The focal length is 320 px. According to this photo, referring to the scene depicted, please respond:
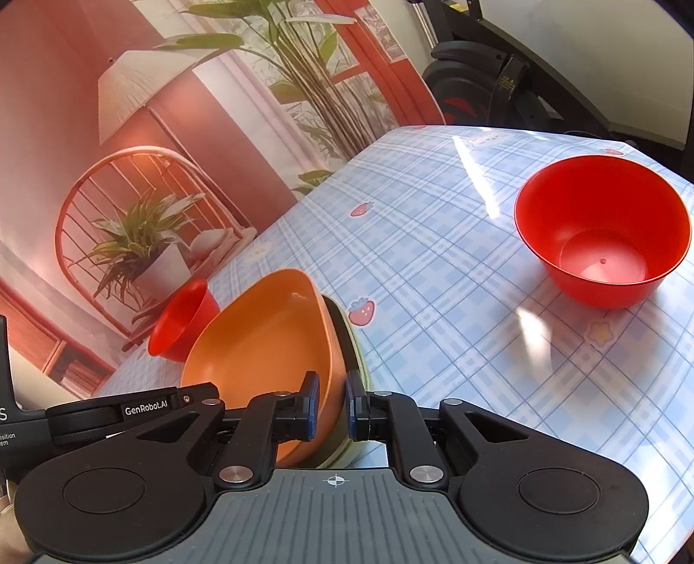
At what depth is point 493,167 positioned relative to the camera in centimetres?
29.9

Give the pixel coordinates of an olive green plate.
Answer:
(353, 346)

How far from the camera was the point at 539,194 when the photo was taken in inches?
7.31

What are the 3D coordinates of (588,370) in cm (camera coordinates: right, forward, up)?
(14.4, 13.9, -3.8)

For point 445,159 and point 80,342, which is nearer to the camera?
point 445,159

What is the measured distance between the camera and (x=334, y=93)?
0.589 m

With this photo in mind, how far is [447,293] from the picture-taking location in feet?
0.778

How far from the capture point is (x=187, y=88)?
0.483m

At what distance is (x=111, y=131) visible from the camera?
466mm

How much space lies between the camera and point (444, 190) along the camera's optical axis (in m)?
0.320

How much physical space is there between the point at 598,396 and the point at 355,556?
167 millimetres

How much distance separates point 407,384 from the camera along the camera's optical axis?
0.681 ft

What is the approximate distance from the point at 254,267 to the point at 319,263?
0.449 feet

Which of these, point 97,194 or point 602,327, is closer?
point 602,327

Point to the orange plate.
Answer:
(260, 346)

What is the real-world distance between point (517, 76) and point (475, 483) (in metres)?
0.728

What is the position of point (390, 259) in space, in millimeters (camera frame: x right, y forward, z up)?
(52, 300, 41)

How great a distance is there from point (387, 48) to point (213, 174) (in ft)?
1.563

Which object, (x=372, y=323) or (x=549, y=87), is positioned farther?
(x=549, y=87)
